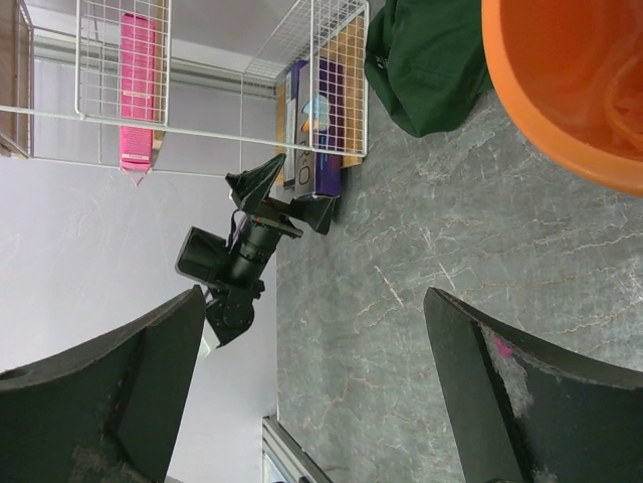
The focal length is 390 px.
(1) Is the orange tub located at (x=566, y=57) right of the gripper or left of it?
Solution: right
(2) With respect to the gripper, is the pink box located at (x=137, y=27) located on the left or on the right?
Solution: left
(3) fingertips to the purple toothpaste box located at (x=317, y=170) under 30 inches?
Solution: yep
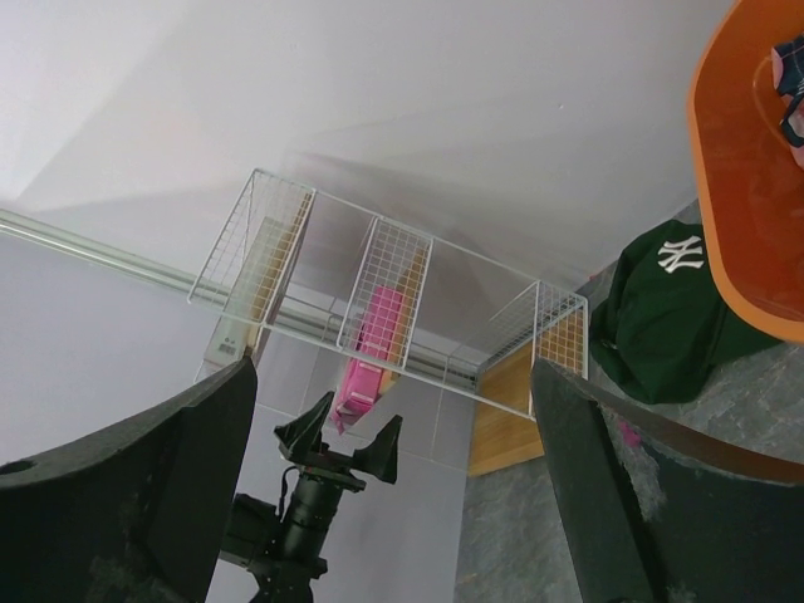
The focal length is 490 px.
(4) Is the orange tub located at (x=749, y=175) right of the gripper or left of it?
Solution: right
